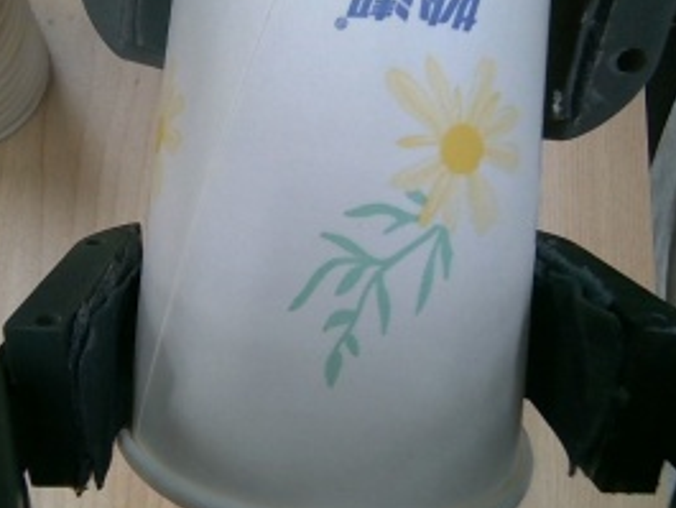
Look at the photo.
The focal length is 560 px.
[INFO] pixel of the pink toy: Not in this picture
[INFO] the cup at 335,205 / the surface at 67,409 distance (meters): 0.043
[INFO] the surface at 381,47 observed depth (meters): 0.068
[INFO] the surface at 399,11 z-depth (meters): 0.067
